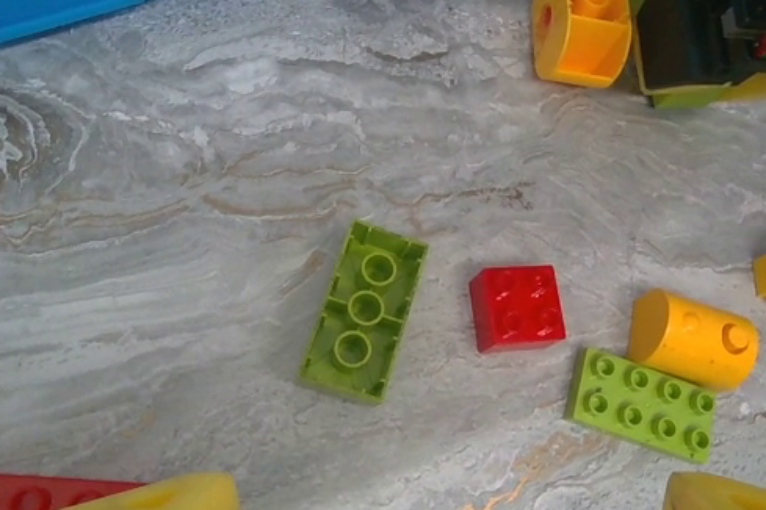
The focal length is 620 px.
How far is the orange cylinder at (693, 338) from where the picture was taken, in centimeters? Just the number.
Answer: 25.0
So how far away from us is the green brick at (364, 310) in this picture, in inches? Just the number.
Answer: 9.1
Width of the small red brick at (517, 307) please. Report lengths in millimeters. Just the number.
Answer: 36
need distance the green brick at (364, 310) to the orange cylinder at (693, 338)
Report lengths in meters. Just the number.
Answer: 0.134
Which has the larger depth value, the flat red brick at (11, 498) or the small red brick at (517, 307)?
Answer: small red brick
